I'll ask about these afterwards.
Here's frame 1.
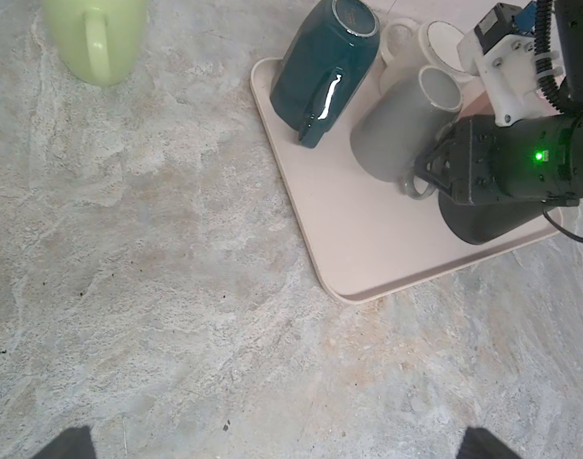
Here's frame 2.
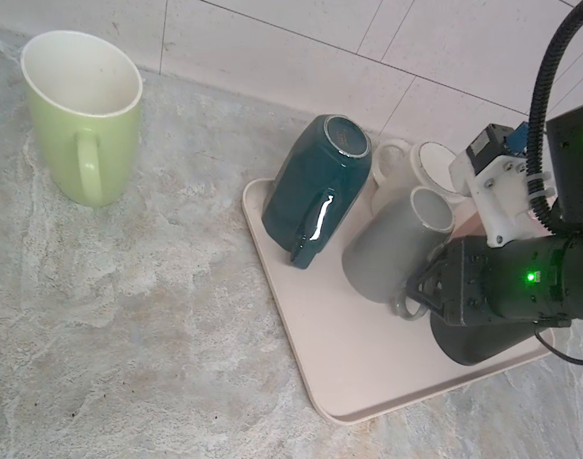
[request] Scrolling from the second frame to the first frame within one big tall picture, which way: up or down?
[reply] Down.
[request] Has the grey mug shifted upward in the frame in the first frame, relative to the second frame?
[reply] Yes.
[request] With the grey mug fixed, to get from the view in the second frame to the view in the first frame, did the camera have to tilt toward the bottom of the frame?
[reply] Yes.
